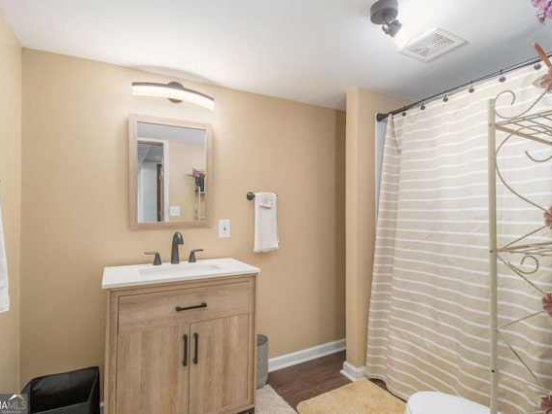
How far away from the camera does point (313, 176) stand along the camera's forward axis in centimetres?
269

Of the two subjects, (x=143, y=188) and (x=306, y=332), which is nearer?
(x=143, y=188)

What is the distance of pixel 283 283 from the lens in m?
2.55

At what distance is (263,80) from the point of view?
7.22 feet

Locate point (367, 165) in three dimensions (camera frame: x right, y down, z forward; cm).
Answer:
(71, -32, 237)

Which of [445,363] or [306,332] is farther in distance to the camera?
[306,332]

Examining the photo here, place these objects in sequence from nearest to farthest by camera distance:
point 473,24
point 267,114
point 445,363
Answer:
point 473,24 → point 445,363 → point 267,114

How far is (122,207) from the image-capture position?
1.99 meters

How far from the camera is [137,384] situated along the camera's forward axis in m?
1.59

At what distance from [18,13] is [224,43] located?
0.96 metres

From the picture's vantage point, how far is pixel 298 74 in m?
2.11

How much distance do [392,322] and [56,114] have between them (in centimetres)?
254

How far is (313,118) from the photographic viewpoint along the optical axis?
2.70 meters

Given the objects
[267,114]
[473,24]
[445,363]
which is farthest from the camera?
[267,114]

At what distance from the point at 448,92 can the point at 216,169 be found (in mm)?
1670

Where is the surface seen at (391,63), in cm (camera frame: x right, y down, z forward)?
(73, -90, 195)

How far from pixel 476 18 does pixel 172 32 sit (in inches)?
59.7

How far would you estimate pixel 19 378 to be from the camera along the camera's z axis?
175 cm

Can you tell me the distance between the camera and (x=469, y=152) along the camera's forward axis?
178 cm

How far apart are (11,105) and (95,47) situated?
540 millimetres

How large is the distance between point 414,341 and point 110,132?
239cm

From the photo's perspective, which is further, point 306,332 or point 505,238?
point 306,332

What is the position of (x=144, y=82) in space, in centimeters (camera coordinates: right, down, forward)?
(-86, -82, 203)
